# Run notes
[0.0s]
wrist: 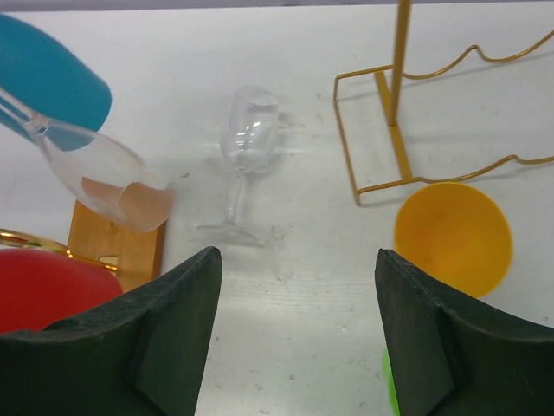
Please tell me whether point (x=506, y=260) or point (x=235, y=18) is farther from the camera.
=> point (x=235, y=18)
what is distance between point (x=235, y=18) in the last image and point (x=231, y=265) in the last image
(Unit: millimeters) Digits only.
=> 375
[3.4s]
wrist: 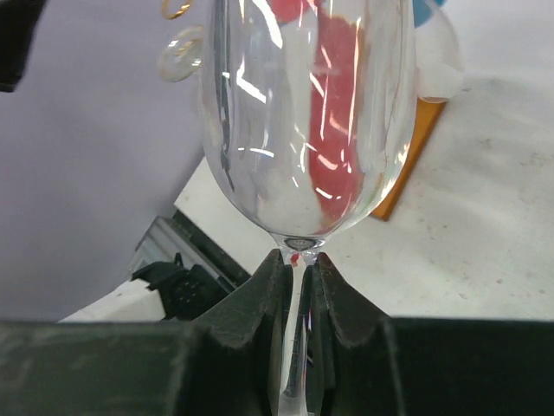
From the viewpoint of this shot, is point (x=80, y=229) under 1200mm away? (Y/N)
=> Y.
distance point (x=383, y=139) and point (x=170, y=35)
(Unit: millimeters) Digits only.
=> 704
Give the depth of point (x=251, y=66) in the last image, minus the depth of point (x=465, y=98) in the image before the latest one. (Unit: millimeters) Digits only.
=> -363
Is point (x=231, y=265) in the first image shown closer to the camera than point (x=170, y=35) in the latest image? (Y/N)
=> Y.
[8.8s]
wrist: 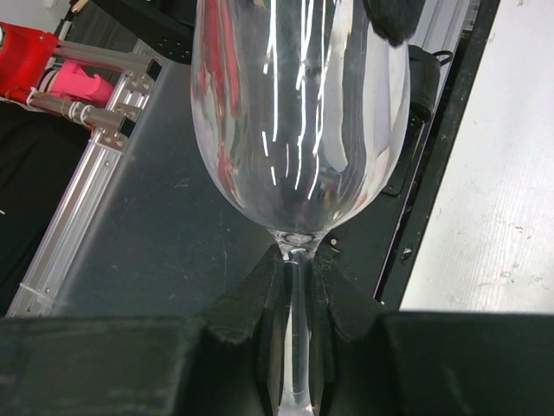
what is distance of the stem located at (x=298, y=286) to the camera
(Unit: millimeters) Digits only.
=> 116
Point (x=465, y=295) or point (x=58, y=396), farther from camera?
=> point (x=465, y=295)
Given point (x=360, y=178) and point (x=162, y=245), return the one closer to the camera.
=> point (x=360, y=178)
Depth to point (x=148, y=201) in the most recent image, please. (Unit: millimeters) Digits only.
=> 657
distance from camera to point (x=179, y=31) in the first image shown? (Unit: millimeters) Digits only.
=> 587
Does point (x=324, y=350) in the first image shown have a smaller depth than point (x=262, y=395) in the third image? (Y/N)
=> N.
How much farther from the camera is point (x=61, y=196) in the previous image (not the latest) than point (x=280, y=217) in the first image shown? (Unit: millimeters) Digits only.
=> 241
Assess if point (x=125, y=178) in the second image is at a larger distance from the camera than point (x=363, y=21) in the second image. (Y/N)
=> Y.
